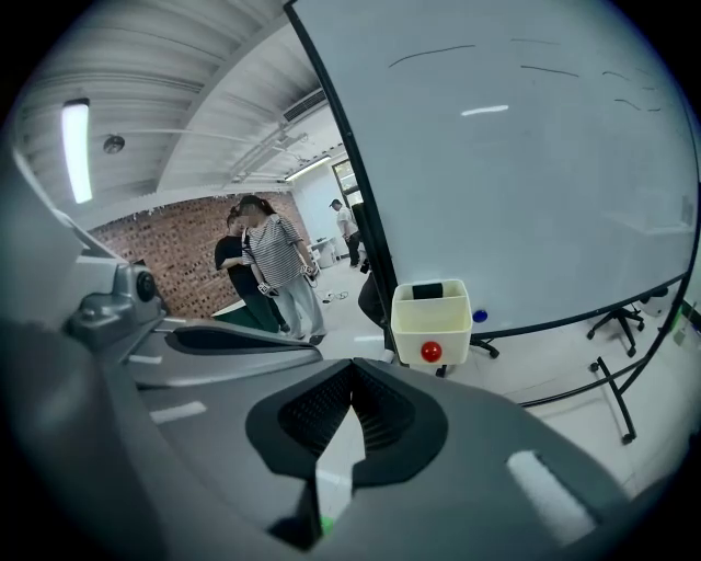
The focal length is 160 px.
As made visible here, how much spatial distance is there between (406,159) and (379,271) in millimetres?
191

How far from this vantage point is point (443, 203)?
0.223 metres

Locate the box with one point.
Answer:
(431, 323)

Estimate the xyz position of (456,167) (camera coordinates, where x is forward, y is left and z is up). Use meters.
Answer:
(0.191, -0.151, 0.161)

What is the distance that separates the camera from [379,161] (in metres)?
0.227

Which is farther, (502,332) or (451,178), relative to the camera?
(502,332)

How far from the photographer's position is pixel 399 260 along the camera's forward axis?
288mm

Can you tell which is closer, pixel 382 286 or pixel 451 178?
pixel 451 178

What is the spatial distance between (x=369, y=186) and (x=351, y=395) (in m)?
0.274

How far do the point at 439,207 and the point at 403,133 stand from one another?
127 millimetres

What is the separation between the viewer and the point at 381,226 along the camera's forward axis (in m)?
0.271

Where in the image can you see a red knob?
(431, 352)

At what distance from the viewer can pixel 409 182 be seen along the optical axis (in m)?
0.227

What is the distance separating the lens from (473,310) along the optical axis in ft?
0.957

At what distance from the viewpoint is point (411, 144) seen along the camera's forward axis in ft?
0.653

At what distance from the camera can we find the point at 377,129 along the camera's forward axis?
0.205m

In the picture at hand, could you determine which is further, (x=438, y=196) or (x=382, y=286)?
(x=382, y=286)

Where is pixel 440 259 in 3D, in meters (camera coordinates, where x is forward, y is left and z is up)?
(0.263, -0.152, 0.032)

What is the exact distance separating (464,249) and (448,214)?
0.213 feet
